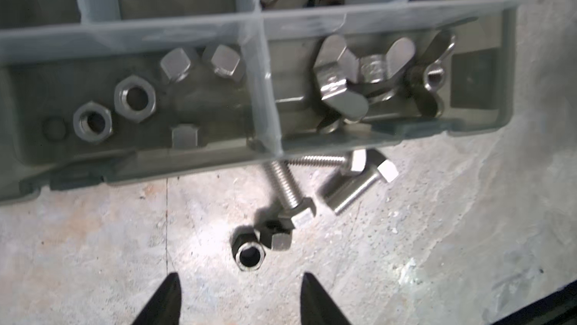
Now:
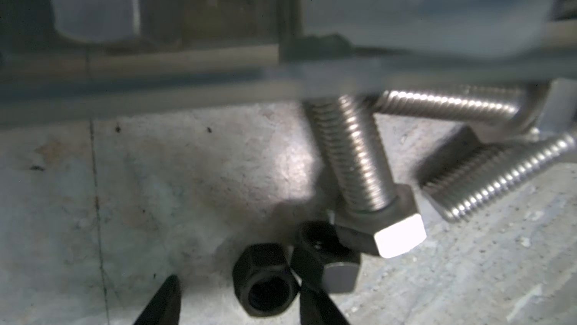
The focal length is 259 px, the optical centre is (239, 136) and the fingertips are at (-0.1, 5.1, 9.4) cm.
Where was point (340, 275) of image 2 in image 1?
[280, 239]
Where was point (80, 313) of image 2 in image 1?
[153, 276]
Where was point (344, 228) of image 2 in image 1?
[282, 218]
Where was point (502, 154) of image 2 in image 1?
[352, 181]
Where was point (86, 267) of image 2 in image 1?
[159, 248]
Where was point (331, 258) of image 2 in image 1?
[276, 232]
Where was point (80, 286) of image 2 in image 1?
[154, 259]
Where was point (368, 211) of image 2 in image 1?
[290, 209]
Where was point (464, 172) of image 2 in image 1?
[340, 191]
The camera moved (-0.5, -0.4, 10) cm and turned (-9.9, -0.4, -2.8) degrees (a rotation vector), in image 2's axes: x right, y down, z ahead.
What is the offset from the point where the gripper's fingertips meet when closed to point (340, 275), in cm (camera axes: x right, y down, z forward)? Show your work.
Match in image 1: (280, 239)
Lens distortion: small
Without the rotation = (280, 239) rotated by (9.9, 0.4, 2.8) degrees = (276, 192)
Shift in y = 192 - 275 = -83 px
Pixels from centre = 192 - 136 = 56 px
Depth = (focal length * move down - pixels from centre * move ahead) / shift = (259 * (-0.4) - 56 * 10) / (-83) = (-103.6 - 560) / (-83) = -663.6 / (-83) = 8.0 cm
Right of the camera: about 3.1 cm
Down from the camera: about 4.0 cm
From the fingertips = (right, down, depth) - fingertips = (3.1, 4.0, 8.0) - (-0.1, 5.1, 9.4) = (3.2, -1.1, -1.4) cm
Is that point where the fingertips would close? maybe
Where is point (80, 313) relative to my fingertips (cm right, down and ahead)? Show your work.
Match in image 1: (153, 276)
Lens distortion: small
Without the rotation = (153, 276) rotated by (9.9, 0.4, 2.8) degrees = (156, 219)
Shift in y = 219 - 313 = -94 px
Pixels from centre = 219 - 136 = 83 px
Depth = (focal length * move down - pixels from centre * move ahead) / shift = (259 * (-0.4) - 83 * 10) / (-94) = (-103.6 - 830) / (-94) = -933.6 / (-94) = 9.9 cm
Right of the camera: about -6.1 cm
Down from the camera: about 6.4 cm
From the fingertips = (right, down, depth) - fingertips = (-6.1, 6.4, 9.9) - (-0.1, 5.1, 9.4) = (-6.0, 1.3, 0.5) cm
Is that point where the fingertips would close? no
